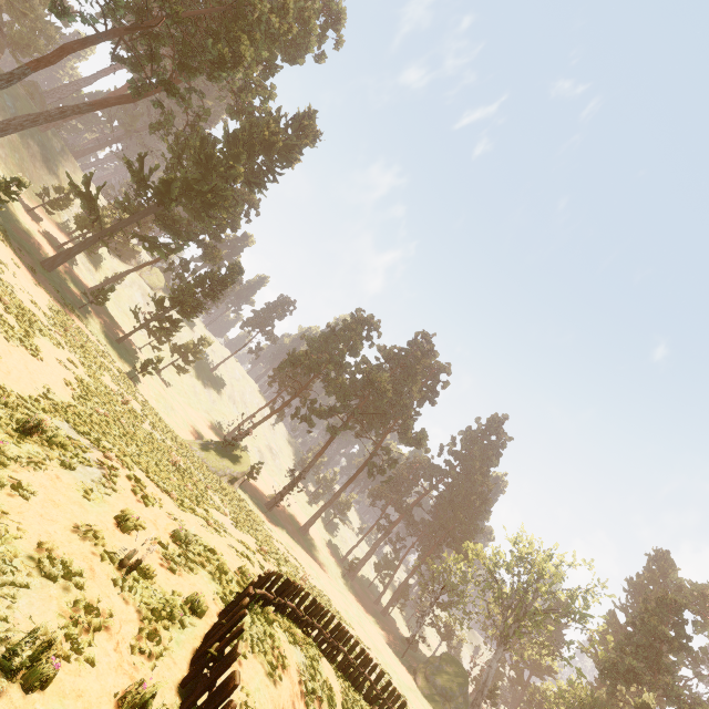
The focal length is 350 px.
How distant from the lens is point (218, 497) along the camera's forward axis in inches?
1101

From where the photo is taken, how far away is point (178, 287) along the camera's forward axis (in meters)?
39.8

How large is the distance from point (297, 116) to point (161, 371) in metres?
41.2

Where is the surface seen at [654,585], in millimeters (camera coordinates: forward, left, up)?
(62844, -53123, -40947)

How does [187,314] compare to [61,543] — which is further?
[187,314]

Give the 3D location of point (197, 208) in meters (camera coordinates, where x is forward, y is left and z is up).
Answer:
(38.31, 16.94, 15.74)

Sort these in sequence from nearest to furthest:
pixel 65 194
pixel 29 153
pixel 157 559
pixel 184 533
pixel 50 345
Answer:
pixel 157 559 < pixel 184 533 < pixel 50 345 < pixel 65 194 < pixel 29 153

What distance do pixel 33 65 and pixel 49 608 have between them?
108 ft

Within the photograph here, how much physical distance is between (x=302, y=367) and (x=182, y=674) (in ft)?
137

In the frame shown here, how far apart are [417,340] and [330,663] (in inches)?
1812

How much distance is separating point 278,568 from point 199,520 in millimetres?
6143

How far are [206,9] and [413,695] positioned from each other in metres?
61.7

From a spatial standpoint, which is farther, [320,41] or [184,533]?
[320,41]

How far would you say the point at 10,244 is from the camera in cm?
2653

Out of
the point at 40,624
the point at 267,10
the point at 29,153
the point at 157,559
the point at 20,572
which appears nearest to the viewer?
the point at 40,624

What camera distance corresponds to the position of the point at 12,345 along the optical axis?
14195mm

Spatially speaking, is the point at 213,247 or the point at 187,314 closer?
the point at 187,314

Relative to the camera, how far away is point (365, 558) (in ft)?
205

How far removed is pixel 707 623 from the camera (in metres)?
52.0

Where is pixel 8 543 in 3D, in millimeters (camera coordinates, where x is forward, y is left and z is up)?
(6113, 5970, -3257)

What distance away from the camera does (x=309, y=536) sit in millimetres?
55281

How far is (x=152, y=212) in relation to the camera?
35.3 m

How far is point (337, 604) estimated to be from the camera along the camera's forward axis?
1377 inches
